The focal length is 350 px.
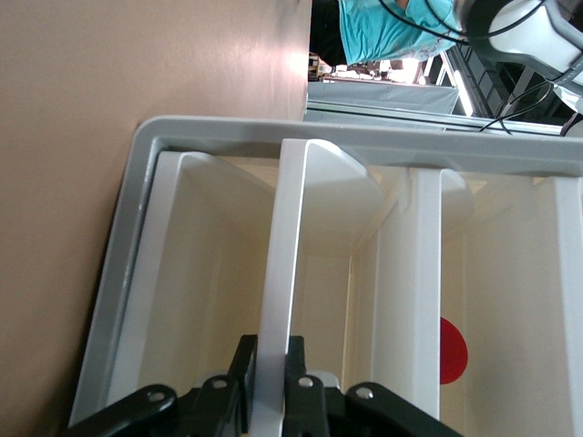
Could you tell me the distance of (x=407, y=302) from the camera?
0.17 metres

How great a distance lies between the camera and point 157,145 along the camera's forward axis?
0.604 feet

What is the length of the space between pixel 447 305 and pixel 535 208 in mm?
111

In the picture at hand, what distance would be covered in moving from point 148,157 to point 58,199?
2.11 inches

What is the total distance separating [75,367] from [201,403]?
0.283 feet

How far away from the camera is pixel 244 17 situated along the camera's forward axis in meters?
0.36

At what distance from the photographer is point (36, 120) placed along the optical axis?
12.1cm

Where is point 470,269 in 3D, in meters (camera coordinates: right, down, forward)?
(0.127, 0.034, 0.253)

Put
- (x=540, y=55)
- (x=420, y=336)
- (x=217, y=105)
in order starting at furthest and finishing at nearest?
(x=540, y=55), (x=217, y=105), (x=420, y=336)

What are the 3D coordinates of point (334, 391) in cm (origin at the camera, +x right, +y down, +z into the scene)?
(1.4, 5.8, 12.0)

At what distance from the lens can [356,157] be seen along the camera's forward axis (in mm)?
190

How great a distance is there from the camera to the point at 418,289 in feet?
0.54

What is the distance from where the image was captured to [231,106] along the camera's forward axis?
0.35 metres

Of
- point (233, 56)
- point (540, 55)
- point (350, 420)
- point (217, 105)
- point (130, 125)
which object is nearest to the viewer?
point (350, 420)

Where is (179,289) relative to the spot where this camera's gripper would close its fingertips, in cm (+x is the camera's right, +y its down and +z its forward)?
(-5.4, -2.4, 3.3)

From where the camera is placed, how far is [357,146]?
18.2cm

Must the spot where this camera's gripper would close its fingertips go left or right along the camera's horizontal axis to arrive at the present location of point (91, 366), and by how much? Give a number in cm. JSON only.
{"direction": "left", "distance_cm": 8.0}

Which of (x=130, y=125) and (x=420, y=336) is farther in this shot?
(x=130, y=125)

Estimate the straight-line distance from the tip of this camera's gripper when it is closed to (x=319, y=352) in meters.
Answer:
0.24

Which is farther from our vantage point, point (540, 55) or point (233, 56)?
point (540, 55)

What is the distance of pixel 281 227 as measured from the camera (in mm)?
158

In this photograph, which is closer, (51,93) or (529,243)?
(51,93)

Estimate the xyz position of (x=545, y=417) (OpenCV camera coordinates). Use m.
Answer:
(0.116, 0.090, 0.162)

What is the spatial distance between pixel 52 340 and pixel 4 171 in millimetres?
70

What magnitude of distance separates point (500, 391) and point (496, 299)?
0.05 metres

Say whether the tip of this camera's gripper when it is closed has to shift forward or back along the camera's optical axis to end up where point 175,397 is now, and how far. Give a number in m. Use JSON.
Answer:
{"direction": "back", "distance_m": 0.053}

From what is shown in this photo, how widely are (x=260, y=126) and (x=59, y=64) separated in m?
0.09
